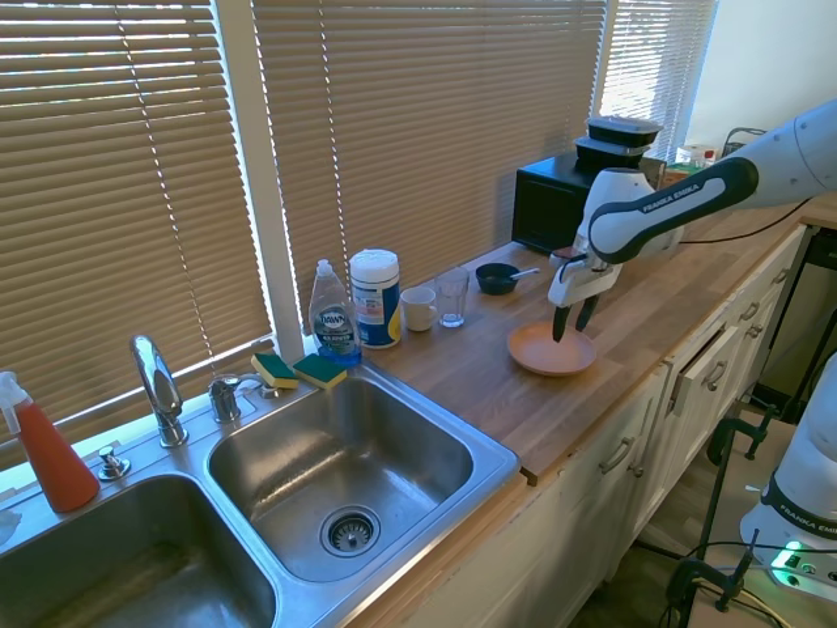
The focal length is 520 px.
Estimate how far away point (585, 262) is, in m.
0.978
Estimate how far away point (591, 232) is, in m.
0.853
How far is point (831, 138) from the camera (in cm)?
63.3
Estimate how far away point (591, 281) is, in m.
1.018
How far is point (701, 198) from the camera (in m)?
0.731
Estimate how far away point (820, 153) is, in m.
0.644
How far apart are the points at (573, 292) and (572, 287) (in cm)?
1.7
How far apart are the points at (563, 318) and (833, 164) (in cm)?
48.7
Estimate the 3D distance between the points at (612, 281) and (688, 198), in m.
0.354
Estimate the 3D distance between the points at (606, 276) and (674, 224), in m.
0.292
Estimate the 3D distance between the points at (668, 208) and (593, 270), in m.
0.242
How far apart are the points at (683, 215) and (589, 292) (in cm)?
30.0
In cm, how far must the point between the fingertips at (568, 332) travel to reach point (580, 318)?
4.6
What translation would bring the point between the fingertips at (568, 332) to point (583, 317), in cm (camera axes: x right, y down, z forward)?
3.6, -3.3, 0.9
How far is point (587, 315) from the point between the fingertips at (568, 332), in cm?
5.5
